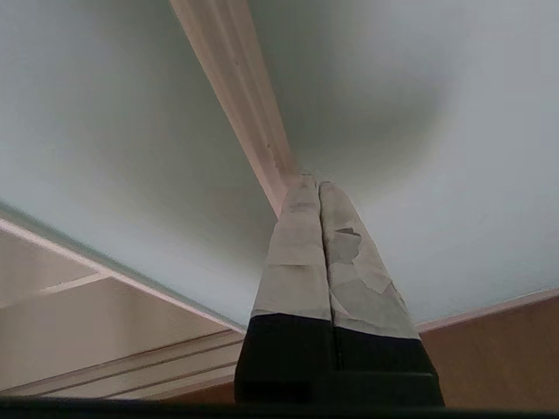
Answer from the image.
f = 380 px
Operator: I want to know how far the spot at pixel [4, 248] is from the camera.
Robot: 18.9in
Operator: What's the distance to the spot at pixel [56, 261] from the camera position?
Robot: 18.0in
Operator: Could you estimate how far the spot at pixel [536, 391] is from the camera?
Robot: 30.6in
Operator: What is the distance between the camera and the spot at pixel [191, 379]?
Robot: 32.7in
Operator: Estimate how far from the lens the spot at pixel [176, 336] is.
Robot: 34.3in
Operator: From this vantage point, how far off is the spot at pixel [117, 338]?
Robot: 35.1in
